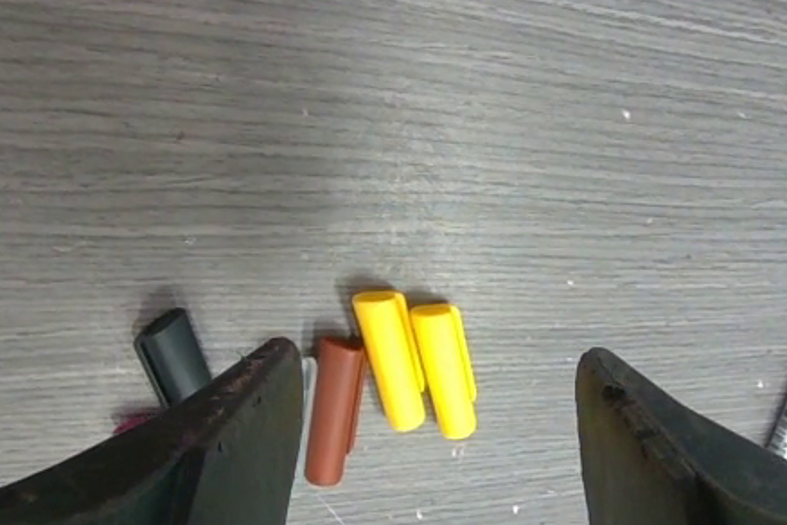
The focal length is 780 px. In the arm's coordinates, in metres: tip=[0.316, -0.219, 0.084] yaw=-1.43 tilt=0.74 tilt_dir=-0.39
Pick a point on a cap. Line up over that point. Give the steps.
Cap: pixel (378, 304)
Spot straight below the gripper: (335, 277)
Offset right in the image ~ 0.008 m
Offset up in the image ~ -0.006 m
Image right, in the arm's axes = (cos(yaw), sin(yaw)) = (cos(-1.43), sin(-1.43)) = (0.140, -0.990)
Image up, in the arm's axes = (-sin(yaw), cos(yaw)) = (0.990, 0.140)
Move = offset right * image right + offset up * image up = 0.008 * (0.140, -0.990) + (-0.006) * (0.990, 0.140) = (-0.005, -0.009) m
New position = tip + move = (0.316, -0.219) + (-0.005, -0.009) = (0.311, -0.228) m
Length of the move = sqrt((-0.005)**2 + (-0.009)**2) = 0.010 m
Lined up already (within 0.02 m)? 0.010 < 0.02, so yes
